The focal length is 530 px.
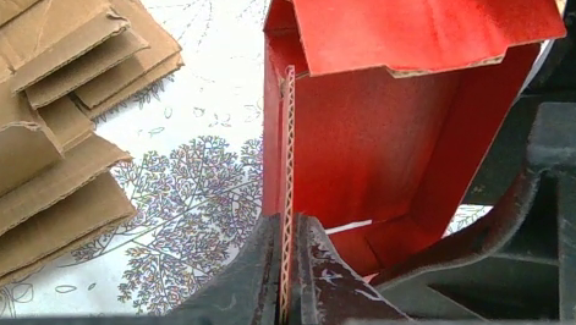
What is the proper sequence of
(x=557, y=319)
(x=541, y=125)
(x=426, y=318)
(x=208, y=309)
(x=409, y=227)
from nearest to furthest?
(x=208, y=309), (x=541, y=125), (x=557, y=319), (x=426, y=318), (x=409, y=227)

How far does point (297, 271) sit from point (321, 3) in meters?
0.069

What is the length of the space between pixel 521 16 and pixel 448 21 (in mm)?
21

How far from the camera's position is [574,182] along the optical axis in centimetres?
11.1

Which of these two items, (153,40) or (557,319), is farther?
(153,40)

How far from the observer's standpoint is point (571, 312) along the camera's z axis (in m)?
0.133

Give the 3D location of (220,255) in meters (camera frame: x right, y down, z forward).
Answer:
(-0.031, 0.044, 0.248)

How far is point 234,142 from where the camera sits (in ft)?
0.899

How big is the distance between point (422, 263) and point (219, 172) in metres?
0.124

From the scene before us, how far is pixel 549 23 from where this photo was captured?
5.45 inches

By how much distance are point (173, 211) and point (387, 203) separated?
0.334ft

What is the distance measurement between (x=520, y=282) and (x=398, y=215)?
0.099 meters

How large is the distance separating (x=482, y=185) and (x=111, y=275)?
0.169 meters

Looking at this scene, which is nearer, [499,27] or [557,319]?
[499,27]

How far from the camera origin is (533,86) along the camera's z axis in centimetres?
19.1

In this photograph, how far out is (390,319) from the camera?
0.263 feet

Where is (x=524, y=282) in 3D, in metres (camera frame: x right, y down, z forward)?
(0.070, 0.036, 0.154)

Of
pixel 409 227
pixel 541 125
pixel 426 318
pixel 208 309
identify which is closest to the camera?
pixel 208 309

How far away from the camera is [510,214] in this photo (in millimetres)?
133

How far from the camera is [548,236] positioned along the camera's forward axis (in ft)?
0.436

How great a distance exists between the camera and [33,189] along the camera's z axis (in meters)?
0.211

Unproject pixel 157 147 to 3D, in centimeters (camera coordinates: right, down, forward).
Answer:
(-6.6, -0.8, 26.8)

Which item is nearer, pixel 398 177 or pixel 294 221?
pixel 294 221
